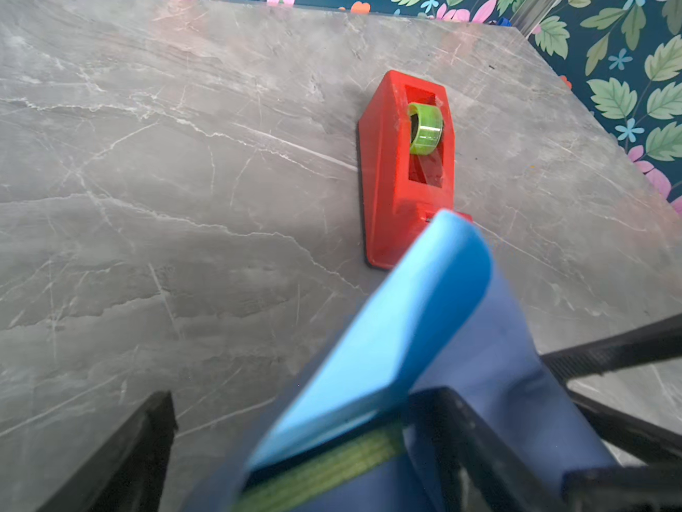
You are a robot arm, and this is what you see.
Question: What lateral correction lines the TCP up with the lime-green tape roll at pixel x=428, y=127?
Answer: Right by 10 centimeters

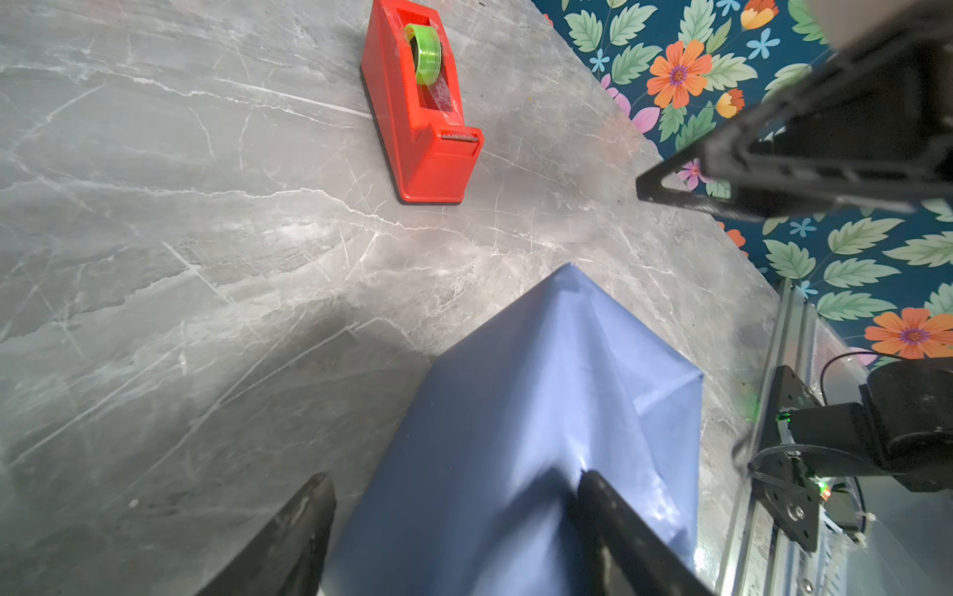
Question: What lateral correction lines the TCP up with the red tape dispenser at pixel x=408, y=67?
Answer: Left by 3 centimeters

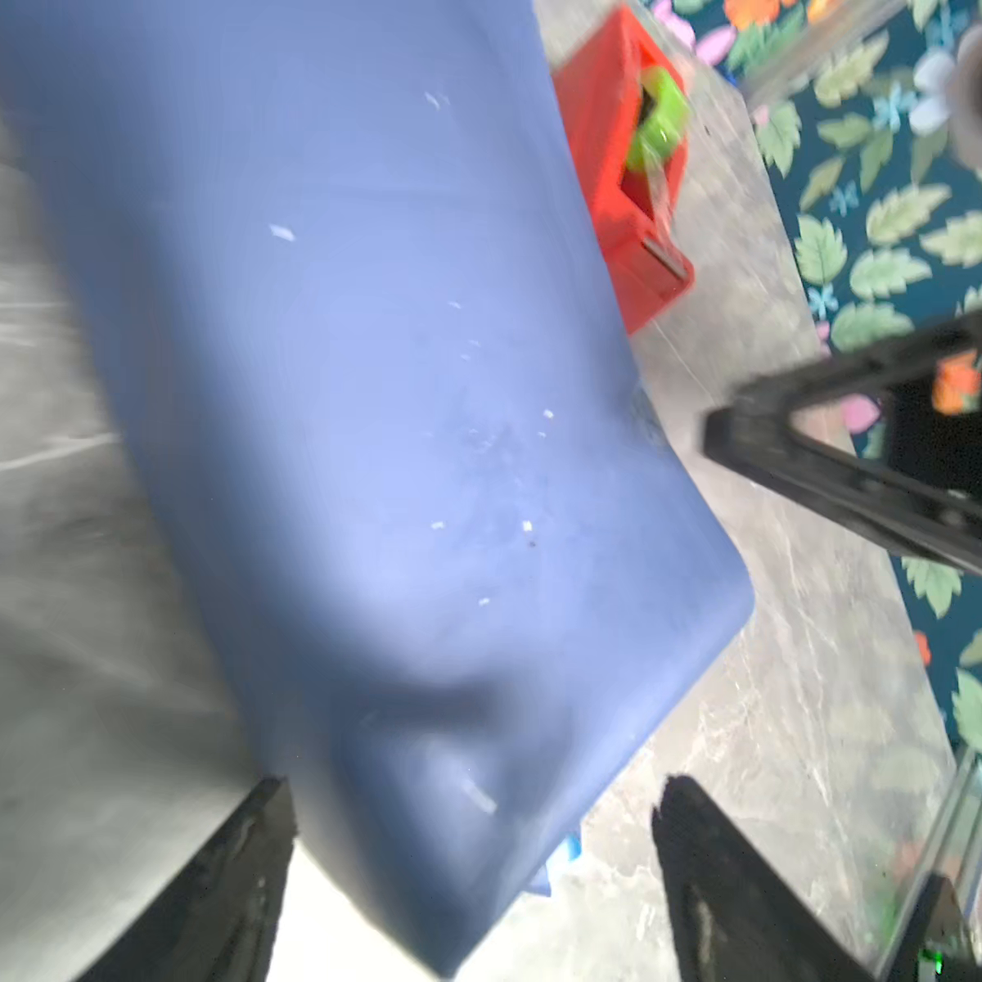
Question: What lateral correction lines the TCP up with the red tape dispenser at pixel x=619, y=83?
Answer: Right by 7 centimeters

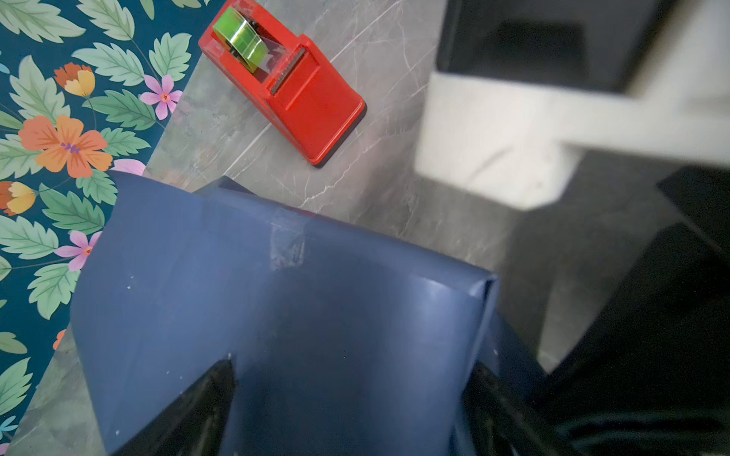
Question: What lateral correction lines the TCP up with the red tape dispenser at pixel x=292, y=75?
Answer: Left by 3 centimeters

